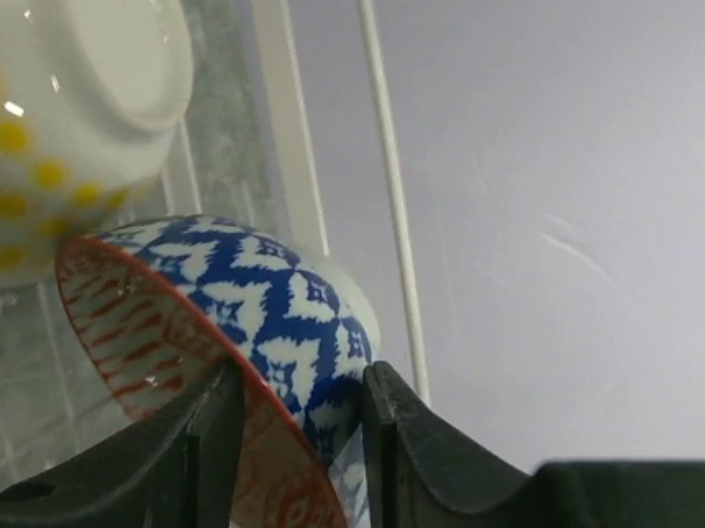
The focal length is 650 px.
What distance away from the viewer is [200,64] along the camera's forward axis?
1.313ft

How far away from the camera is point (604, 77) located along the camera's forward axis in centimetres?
44.1

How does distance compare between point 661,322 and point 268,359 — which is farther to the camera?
point 661,322

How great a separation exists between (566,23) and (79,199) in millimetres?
380

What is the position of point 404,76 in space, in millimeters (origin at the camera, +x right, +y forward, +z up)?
(37, 476, 136)

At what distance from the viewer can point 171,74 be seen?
7.09 inches

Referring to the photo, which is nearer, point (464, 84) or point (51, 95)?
point (51, 95)

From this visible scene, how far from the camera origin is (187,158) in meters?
0.370

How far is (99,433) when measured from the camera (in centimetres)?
27.1

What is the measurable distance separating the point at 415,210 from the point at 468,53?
0.117 meters

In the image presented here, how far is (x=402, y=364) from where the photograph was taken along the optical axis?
0.521 meters

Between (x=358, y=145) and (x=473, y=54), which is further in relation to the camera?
(x=358, y=145)

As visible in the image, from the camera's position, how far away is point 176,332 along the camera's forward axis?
0.150 metres

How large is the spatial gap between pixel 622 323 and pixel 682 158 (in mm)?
120

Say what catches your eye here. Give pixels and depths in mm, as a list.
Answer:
- blue-and-white bowl (258, 332): 137 mm

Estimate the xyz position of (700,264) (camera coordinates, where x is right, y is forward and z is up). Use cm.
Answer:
(23.8, 44.7, -0.1)

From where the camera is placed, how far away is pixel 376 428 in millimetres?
113

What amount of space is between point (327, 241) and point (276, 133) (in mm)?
93
